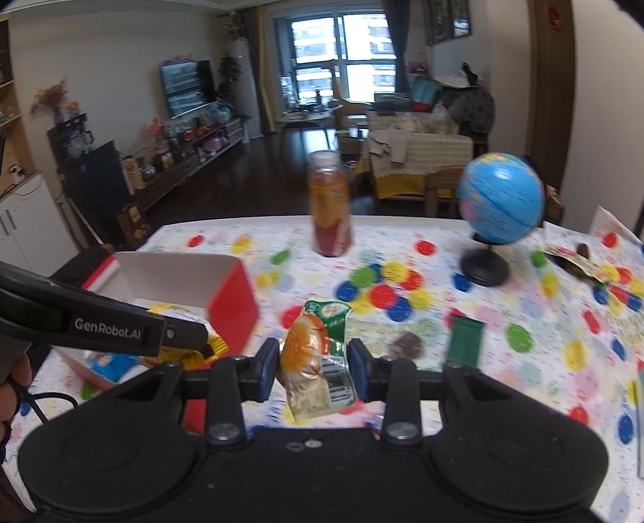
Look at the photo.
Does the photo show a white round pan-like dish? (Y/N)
N.
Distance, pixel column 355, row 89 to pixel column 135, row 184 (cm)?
371 centimeters.
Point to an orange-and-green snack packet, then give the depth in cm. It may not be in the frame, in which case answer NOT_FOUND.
column 316, row 355, 13 centimeters
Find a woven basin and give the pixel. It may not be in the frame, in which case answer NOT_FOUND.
NOT_FOUND
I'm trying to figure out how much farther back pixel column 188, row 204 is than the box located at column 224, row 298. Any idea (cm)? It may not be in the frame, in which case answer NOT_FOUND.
240 centimeters.
